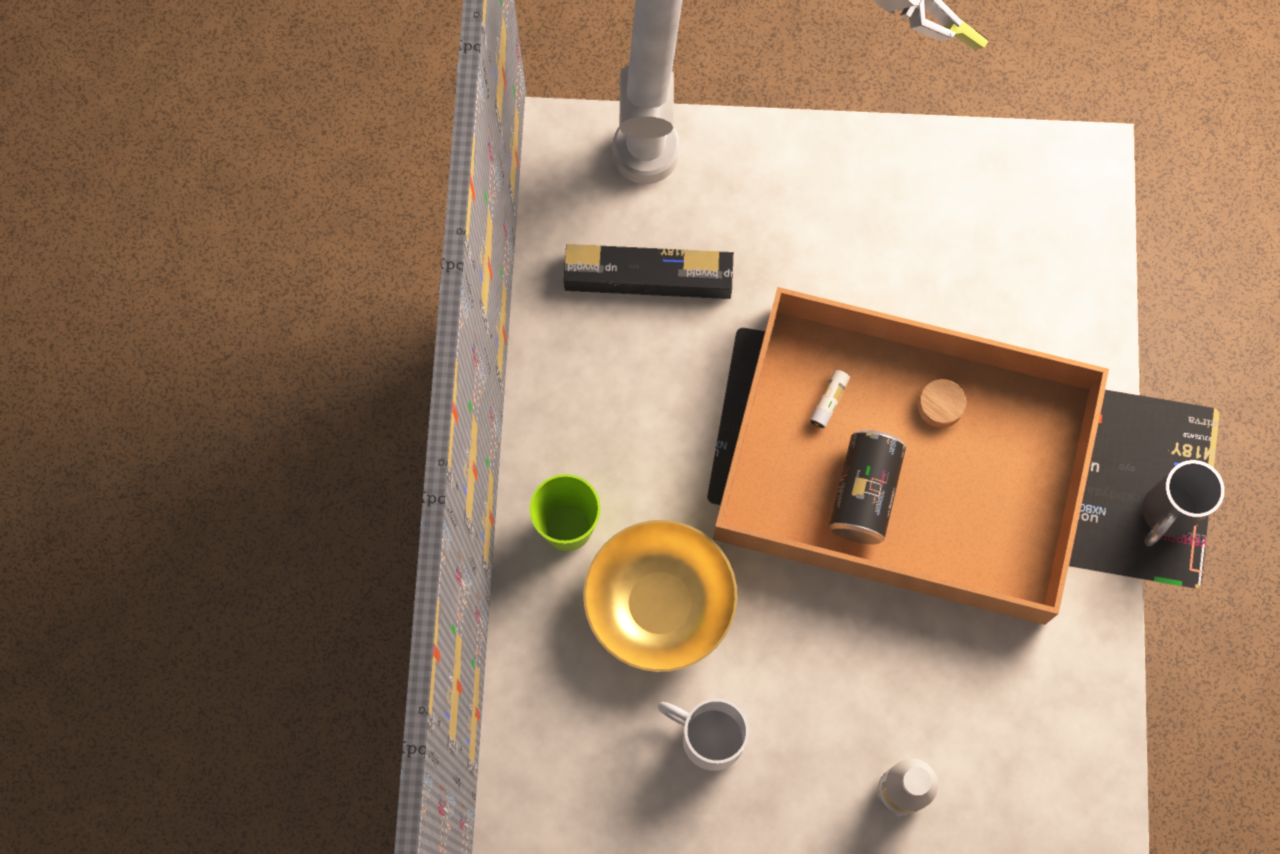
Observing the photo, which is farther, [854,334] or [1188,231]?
[1188,231]

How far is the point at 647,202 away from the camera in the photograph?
7.802 ft

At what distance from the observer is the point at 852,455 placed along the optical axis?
223.4cm

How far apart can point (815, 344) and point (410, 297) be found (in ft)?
3.363

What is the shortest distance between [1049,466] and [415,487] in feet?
3.795

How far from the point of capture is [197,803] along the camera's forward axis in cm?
293.7

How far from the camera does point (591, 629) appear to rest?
217.9 cm

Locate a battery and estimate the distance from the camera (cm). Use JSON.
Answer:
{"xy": [829, 399], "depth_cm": 228.5}

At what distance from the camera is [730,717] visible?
2205 millimetres

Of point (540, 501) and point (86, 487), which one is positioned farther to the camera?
point (86, 487)

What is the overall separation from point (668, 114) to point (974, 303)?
1.471 feet

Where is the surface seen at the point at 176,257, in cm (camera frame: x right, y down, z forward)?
(-76.8, -28.1, 317.4)

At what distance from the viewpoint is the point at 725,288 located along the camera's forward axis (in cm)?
231.0

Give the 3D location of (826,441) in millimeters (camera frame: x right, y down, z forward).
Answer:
(223, 17, 2293)

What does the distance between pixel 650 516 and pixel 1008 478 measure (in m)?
0.429

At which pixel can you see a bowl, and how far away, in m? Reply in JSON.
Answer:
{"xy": [660, 595], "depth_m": 2.243}

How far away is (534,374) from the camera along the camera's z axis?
2319 mm

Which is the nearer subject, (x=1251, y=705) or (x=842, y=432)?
(x=842, y=432)

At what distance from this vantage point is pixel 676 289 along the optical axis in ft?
7.610
